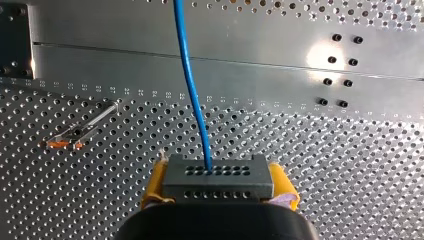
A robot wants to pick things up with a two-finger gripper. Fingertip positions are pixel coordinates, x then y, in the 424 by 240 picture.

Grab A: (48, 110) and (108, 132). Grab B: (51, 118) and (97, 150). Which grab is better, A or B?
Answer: B

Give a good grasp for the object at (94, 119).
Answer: [[74, 154], [75, 115]]

